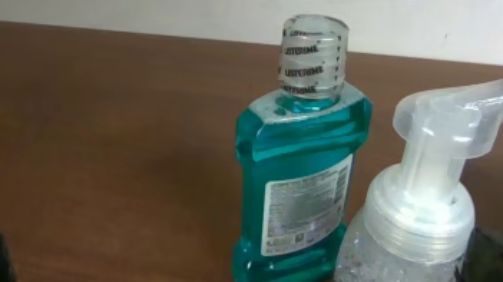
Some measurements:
If the soap bottle at <404, 242> were stacked directly on top of the teal mouthwash bottle at <303, 125>, which way would the soap bottle at <404, 242> have to shift sideways in the image: right or left?

Left.

From the camera's view, would pushing the teal mouthwash bottle at <303, 125> on its right side make it slide toward the soap bottle at <404, 242>?

No.

